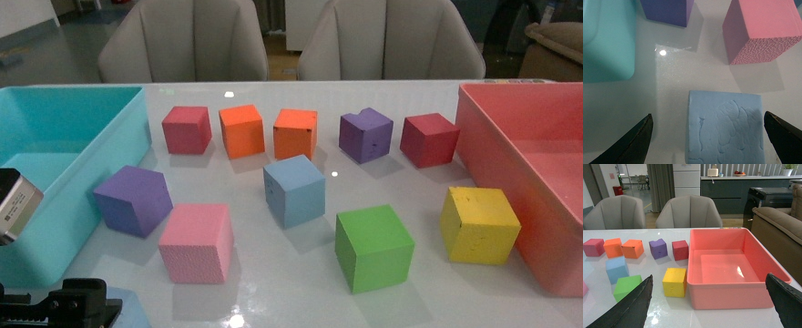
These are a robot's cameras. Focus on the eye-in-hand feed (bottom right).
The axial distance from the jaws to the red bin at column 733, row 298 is 154 mm.
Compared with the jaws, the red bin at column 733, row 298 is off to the right.
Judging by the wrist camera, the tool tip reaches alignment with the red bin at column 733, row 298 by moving down.
